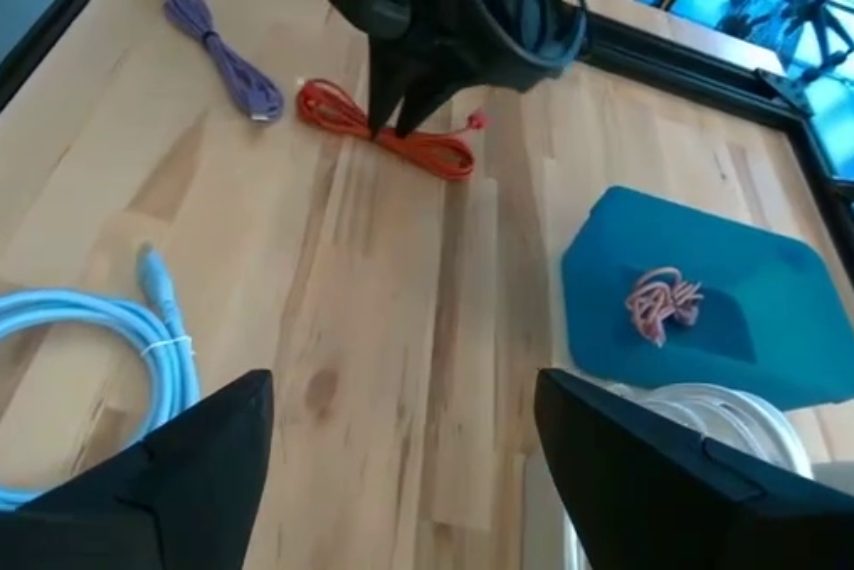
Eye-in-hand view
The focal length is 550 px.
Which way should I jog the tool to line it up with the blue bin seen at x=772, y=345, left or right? Right.
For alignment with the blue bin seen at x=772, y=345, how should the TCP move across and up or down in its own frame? 30.0 centimetres right / 12.2 centimetres down.
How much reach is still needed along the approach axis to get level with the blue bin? Approximately 27.5 centimetres.
